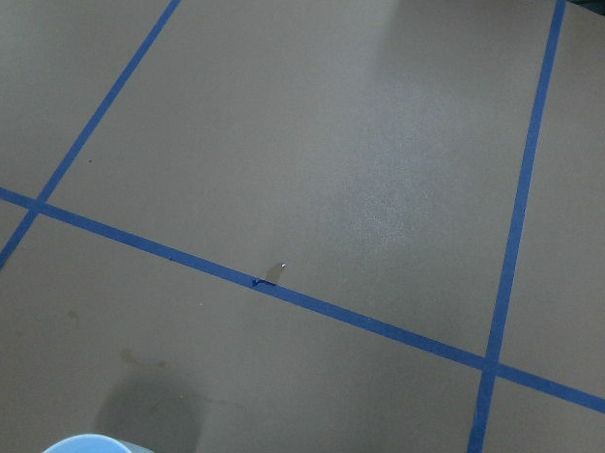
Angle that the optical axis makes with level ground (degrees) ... 67°
